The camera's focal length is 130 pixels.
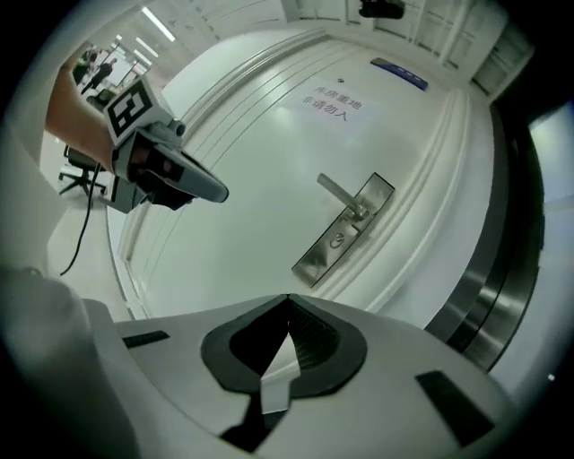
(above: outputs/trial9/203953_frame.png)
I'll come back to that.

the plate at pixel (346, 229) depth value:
12.2in
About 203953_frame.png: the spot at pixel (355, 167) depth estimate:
12.7in
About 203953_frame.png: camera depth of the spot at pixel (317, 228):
13.2in
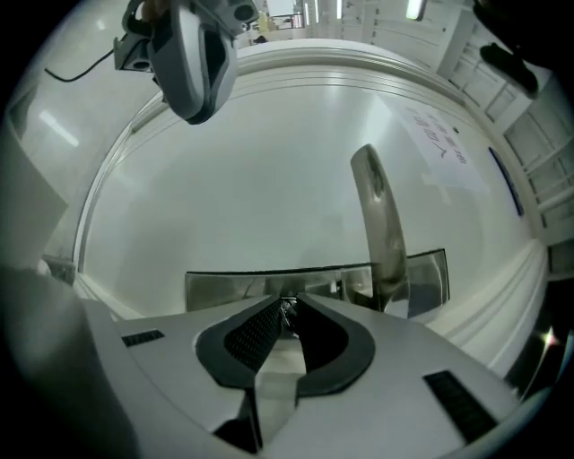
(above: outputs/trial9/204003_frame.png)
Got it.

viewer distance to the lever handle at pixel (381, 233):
3.0in
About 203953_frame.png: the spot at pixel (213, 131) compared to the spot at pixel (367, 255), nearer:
the spot at pixel (367, 255)
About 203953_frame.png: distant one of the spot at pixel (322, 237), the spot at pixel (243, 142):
the spot at pixel (243, 142)
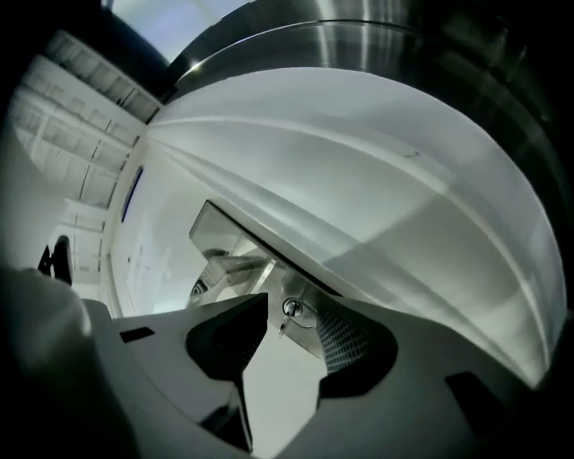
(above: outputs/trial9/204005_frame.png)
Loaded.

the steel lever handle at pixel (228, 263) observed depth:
4.3in
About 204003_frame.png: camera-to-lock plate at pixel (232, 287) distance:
5.2in
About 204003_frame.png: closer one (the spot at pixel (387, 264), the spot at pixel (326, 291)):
the spot at pixel (387, 264)
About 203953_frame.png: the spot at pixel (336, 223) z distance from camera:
12.6in
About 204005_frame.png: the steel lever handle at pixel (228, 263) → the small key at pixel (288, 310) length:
3.0in
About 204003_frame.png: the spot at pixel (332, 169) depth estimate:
6.6in
